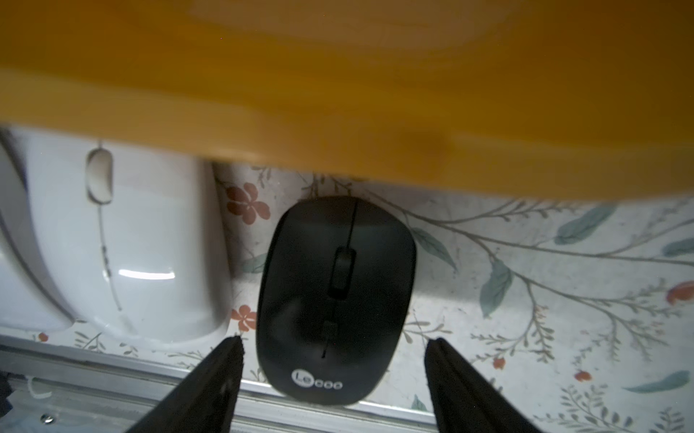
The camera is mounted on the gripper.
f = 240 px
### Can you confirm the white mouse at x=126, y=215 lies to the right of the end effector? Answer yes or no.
No

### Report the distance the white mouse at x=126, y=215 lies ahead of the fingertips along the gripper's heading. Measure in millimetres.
Approx. 10 millimeters

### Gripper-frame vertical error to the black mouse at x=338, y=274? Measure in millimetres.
Up 29 millimeters

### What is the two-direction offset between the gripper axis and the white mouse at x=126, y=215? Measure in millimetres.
Left 71 millimeters; up 50 millimeters

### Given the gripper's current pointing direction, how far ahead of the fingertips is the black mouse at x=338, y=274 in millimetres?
Approx. 8 millimeters

